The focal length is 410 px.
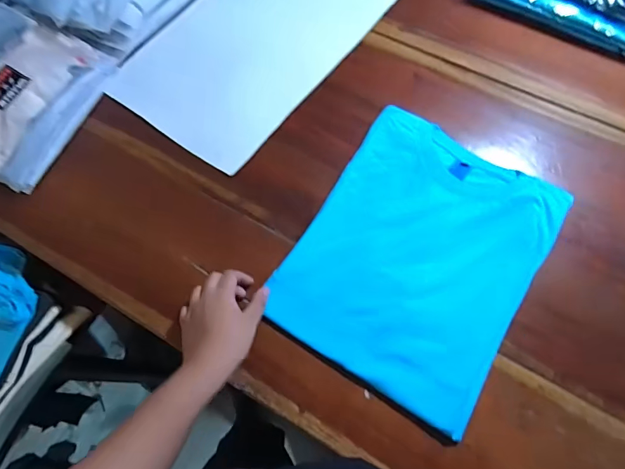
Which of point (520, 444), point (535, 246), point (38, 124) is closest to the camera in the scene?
point (520, 444)

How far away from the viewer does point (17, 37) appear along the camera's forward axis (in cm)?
57.2

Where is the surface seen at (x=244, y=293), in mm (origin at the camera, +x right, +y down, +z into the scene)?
(-85, 74, 508)

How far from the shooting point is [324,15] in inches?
28.09

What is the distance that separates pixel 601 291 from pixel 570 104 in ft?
0.937

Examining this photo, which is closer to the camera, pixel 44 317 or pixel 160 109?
pixel 44 317

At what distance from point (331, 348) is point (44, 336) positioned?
40.0 cm

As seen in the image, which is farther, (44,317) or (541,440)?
(44,317)

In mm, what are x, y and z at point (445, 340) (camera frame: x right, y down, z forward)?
(158, 125, 483)

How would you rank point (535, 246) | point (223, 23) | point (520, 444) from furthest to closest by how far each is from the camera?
1. point (223, 23)
2. point (535, 246)
3. point (520, 444)

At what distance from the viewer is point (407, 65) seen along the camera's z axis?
2.128 ft

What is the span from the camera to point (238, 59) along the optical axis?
2.235 ft

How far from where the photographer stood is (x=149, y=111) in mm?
631

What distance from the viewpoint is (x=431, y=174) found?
557 mm

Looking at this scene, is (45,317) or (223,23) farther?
(223,23)

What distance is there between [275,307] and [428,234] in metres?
0.218

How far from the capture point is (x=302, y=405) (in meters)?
0.471

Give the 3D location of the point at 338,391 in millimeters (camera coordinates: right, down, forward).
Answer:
(31, 183, 471)

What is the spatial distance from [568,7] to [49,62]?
787mm

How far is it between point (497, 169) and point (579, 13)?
12.01 inches

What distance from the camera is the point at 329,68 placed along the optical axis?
25.78 inches

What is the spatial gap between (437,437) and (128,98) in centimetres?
64.6

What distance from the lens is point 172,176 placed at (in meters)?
0.582
